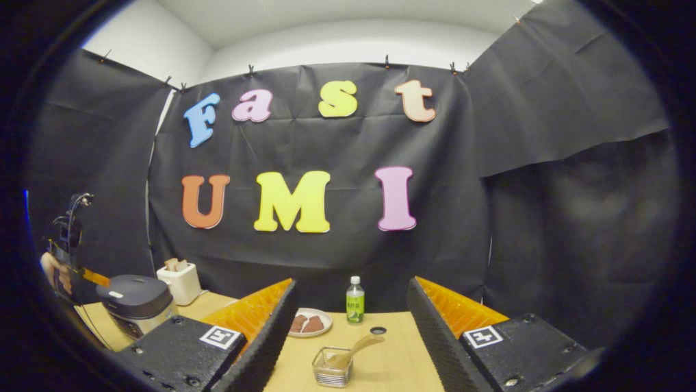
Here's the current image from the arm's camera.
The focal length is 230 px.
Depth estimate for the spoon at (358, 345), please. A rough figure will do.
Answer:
around 33 centimetres
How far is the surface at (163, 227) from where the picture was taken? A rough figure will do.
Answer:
around 84 centimetres
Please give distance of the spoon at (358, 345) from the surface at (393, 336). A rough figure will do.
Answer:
around 29 centimetres
